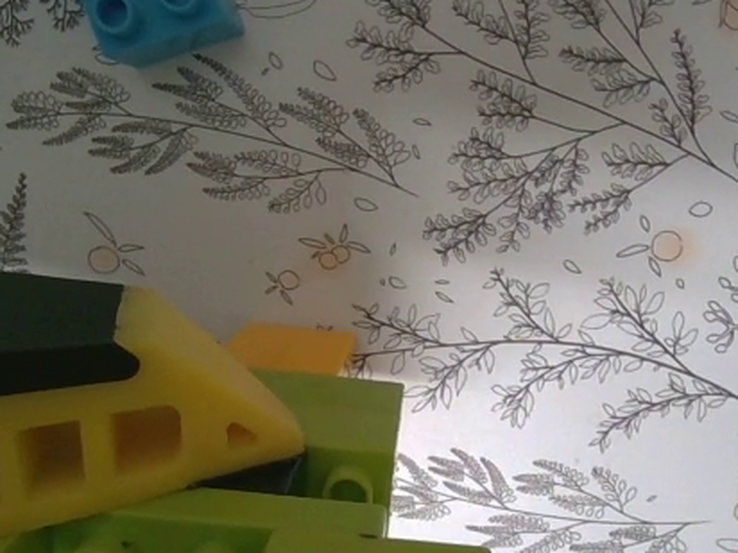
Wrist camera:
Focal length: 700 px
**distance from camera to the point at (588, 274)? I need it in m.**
about 0.197 meters

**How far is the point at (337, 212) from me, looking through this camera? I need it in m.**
about 0.200 meters

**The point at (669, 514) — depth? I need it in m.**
about 0.205 meters

